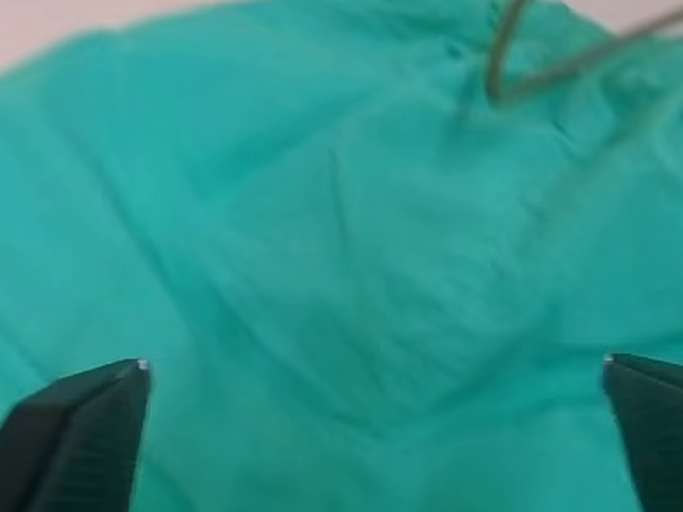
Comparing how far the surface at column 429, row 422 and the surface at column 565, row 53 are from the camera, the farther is the surface at column 565, row 53.
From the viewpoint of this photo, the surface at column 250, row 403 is 190 mm away.
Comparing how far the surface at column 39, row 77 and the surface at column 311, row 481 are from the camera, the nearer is the surface at column 311, row 481.
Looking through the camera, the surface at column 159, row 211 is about 234 mm away.
